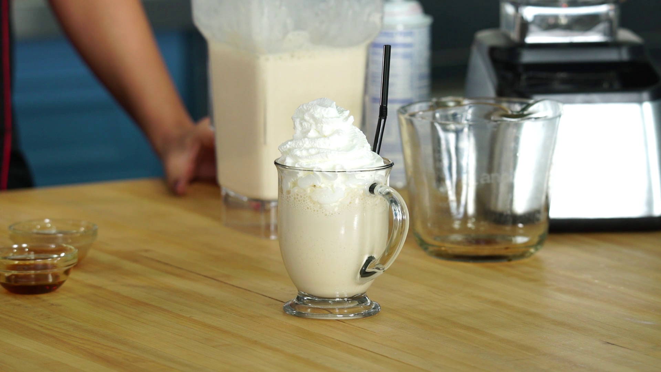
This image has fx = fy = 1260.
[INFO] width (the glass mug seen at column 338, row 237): 4.4 inches.
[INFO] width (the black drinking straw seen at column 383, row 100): 0.2 inches.
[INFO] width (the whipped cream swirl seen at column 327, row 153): 3.5 inches.
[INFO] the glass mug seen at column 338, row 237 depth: 43.6 inches.
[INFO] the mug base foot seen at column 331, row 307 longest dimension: 3.5 inches.
